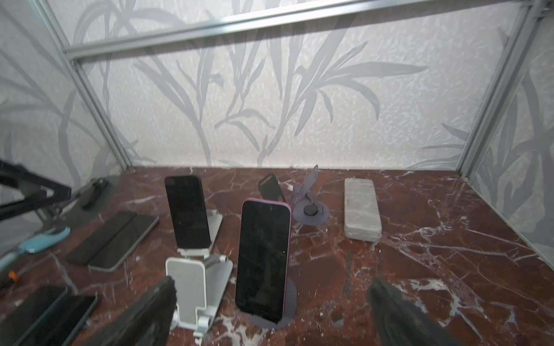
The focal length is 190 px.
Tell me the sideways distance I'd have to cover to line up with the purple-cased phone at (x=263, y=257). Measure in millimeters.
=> Left 11 mm
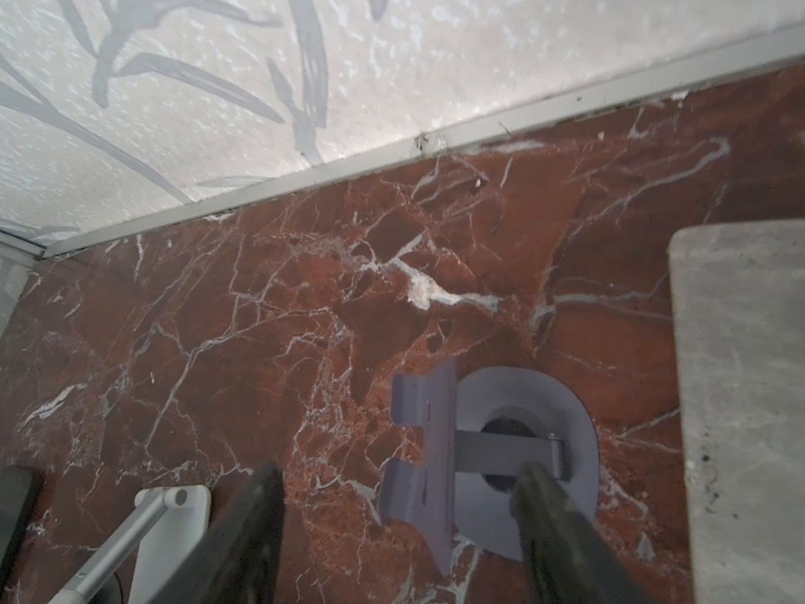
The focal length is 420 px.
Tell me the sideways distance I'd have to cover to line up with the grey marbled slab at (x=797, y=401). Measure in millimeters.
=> Right 140 mm
